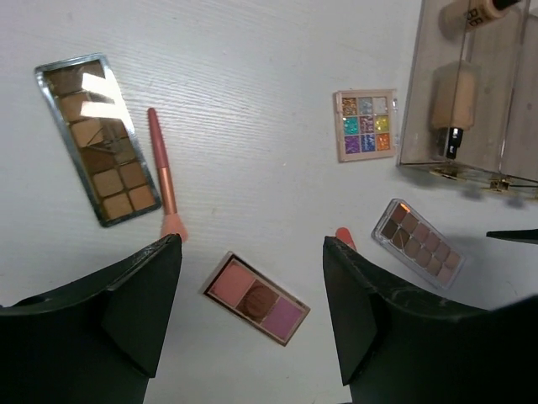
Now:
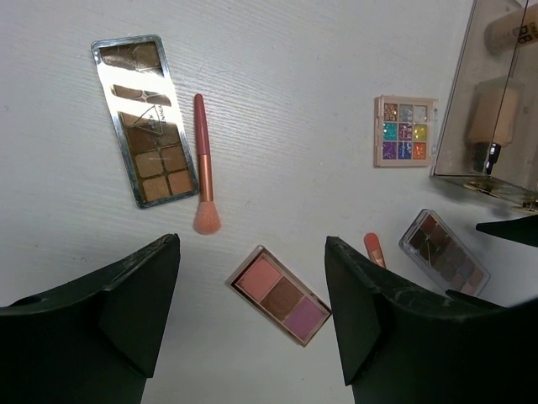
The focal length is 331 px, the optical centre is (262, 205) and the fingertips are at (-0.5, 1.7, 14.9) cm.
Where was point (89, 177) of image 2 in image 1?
[48, 201]
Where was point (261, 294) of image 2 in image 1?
[236, 299]
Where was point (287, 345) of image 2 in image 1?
[268, 346]
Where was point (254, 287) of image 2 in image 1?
[227, 293]
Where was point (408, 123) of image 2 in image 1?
[369, 115]
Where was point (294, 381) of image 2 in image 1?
[278, 381]
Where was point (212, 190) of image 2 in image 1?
[175, 202]
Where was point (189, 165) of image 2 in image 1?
[149, 179]
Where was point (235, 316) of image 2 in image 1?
[212, 322]
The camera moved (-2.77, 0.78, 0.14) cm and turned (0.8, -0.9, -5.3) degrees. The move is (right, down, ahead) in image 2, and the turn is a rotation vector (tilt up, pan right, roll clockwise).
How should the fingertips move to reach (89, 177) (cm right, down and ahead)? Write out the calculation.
Match in image 1: (48, 201)
Lens distortion: small
With the camera's turn undone = (48, 201) rotated by (-0.8, 0.9, 5.3) degrees = (56, 186)
Disparity in x = 56 - 89 = -33 px
Pixels from centre = 56 - 262 = -206 px
Depth = (focal length * move right - pixels from centre * move ahead) / disparity = (331 * (-2.77) - (-206) * 0.14) / (-33) = (-916.87 - (-28.84)) / (-33) = -888.03 / (-33) = 26.9 cm
Right of the camera = (x - centre x) * depth / focal length = (89 - 262) * 26.9 / 331 = -14.1 cm
Down from the camera = (y - centre y) * depth / focal length = (177 - 205) * 26.9 / 331 = -2.3 cm
From the fingertips = (right, down, depth) - fingertips = (-14.1, -2.3, 26.9) - (-0.5, 1.7, 14.9) = (-13.6, -4.0, 12.0) cm
Between the fingers? no
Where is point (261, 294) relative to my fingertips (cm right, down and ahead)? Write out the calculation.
Match in image 1: (236, 299)
Lens distortion: small
With the camera's turn undone = (236, 299) rotated by (-0.8, 0.9, 5.3) degrees = (232, 301)
Disparity in x = 232 - 261 = -29 px
Pixels from centre = 232 - 262 = -30 px
Depth = (focal length * move right - pixels from centre * move ahead) / disparity = (331 * (-2.77) - (-30) * 0.14) / (-29) = (-916.87 - (-4.2)) / (-29) = -912.67 / (-29) = 31.5 cm
Right of the camera = (x - centre x) * depth / focal length = (261 - 262) * 31.5 / 331 = -0.1 cm
Down from the camera = (y - centre y) * depth / focal length = (294 - 205) * 31.5 / 331 = 8.5 cm
From the fingertips = (right, down, depth) - fingertips = (-0.1, 8.5, 31.5) - (-0.5, 1.7, 14.9) = (0.4, 6.8, 16.6) cm
Between the fingers? no
